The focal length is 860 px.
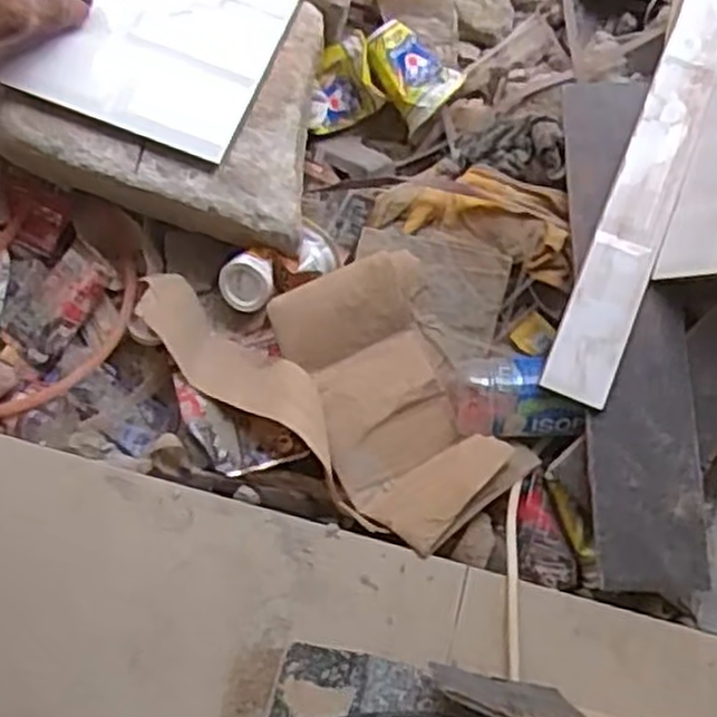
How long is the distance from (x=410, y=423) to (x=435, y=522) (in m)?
0.088

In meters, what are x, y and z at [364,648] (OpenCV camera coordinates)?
(0.004, 0.189, 0.577)

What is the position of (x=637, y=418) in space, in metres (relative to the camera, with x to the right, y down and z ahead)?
(0.205, 0.043, 0.633)

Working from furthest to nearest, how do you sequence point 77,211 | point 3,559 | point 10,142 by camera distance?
point 77,211 → point 10,142 → point 3,559

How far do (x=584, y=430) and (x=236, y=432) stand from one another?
259mm

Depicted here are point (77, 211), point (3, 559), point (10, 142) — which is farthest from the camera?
point (77, 211)

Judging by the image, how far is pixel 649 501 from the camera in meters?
0.622

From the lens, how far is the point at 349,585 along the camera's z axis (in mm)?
590

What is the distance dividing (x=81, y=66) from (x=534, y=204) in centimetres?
36.9

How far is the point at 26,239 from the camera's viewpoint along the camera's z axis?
2.322 ft

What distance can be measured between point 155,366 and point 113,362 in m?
0.034

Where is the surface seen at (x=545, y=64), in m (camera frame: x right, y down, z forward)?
(0.170, -0.267, 0.759)

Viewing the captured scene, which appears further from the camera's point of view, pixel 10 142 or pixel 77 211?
pixel 77 211

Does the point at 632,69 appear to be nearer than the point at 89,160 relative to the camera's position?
No

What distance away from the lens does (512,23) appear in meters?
0.772

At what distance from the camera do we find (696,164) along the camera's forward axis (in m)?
0.655

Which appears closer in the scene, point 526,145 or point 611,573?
point 611,573

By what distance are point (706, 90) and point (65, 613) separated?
0.619 meters

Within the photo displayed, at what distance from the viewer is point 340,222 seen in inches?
28.21

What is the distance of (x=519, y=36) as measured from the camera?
77.2 centimetres

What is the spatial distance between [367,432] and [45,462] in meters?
0.229

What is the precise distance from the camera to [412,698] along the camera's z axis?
0.567 m

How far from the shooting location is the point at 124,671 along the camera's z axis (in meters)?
0.575
